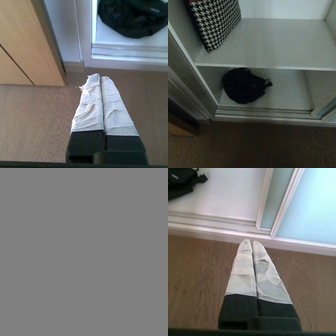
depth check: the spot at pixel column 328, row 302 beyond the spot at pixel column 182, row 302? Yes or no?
yes
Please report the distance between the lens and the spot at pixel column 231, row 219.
Around 0.771 meters.
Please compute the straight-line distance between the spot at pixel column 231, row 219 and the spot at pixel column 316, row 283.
~0.533 meters
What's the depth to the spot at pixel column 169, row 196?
Somewhere near 0.707 meters.
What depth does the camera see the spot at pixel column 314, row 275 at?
Around 0.791 meters.
